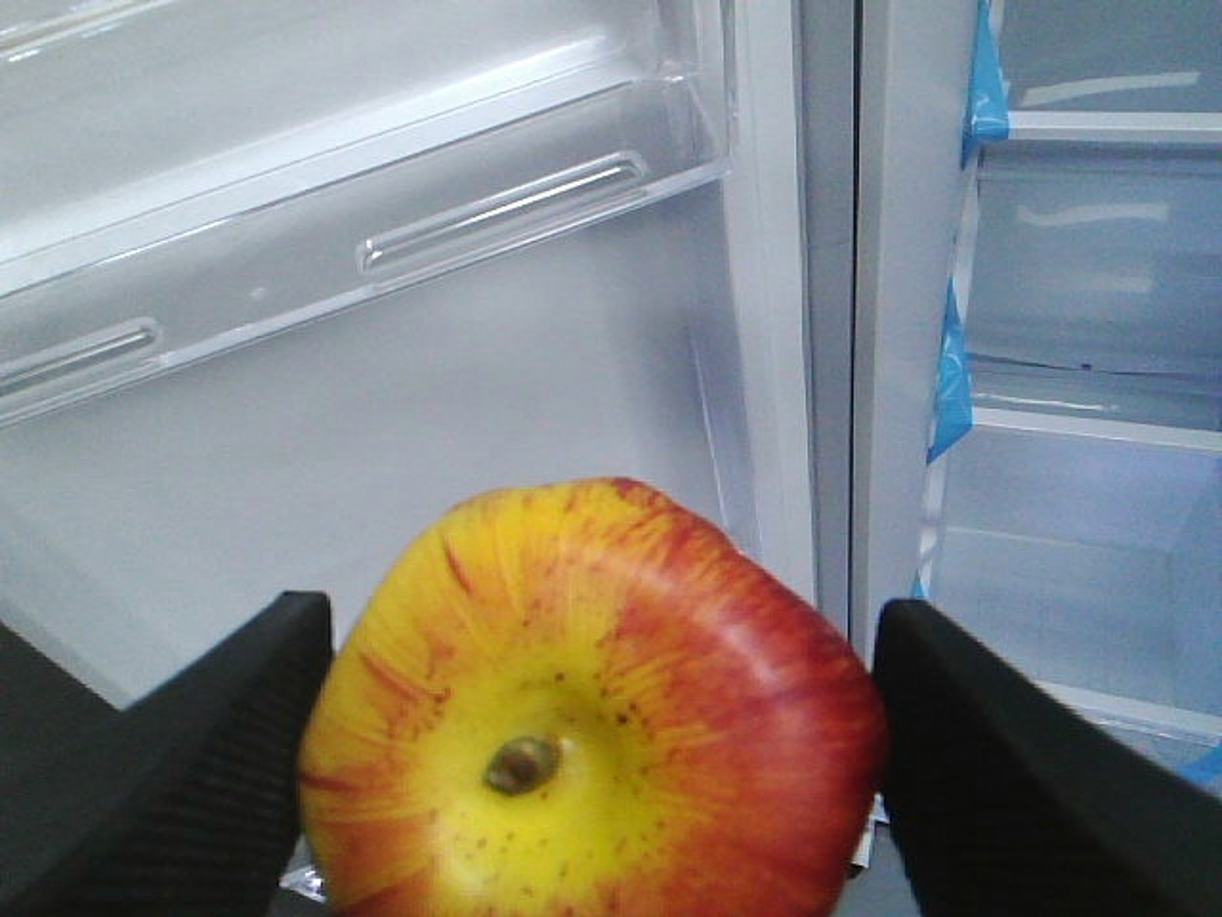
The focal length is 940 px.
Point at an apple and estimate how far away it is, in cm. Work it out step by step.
Position in the image: (583, 715)
Opposite edges: (319, 697), (877, 697)
Size in pixels = 877 - 319 = 558 px
Physical size ~ 6.0 cm
Depth = focal length * physical size / size in pixels = 940 * 6.0 / 558 = 10.1 cm
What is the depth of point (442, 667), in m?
0.099
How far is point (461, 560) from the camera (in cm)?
10.2
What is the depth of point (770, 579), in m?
0.106
